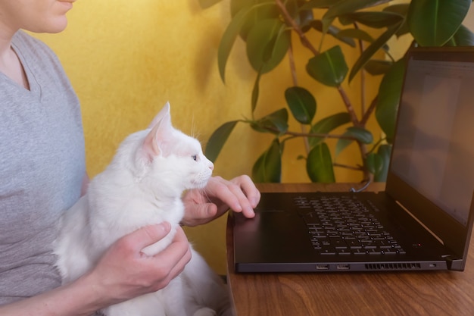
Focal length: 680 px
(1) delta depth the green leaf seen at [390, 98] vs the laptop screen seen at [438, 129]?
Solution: 30.6 cm
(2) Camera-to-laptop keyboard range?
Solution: 92.0 cm
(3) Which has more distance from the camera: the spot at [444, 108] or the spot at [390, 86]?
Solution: The spot at [390, 86]
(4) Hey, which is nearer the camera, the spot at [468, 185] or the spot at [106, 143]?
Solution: The spot at [468, 185]
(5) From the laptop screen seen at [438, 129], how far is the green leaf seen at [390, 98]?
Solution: 31.4 cm
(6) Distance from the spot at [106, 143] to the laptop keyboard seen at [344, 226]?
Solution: 77.8 cm
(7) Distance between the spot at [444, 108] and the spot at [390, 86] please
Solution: 33.3 cm
